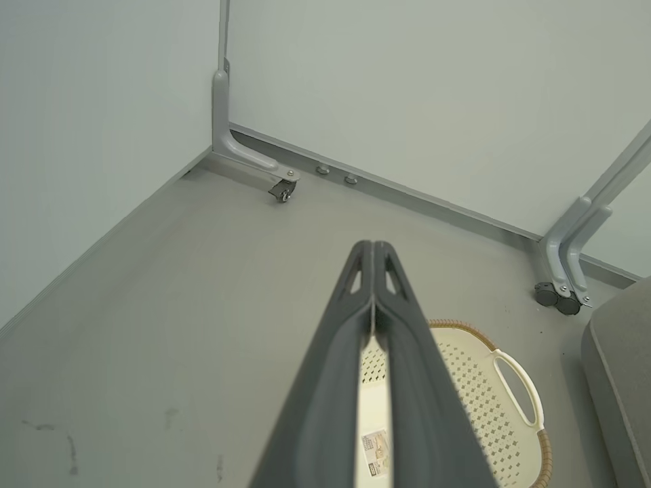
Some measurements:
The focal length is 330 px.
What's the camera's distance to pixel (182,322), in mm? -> Roughly 582 millimeters.
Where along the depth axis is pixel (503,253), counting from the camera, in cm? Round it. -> The depth is 91 centimeters.
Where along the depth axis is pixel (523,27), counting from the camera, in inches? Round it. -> It's about 23 inches away.
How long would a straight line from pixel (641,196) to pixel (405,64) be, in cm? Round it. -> 68 centimeters or so.
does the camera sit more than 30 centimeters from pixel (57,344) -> yes
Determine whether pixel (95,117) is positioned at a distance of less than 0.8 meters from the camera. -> yes
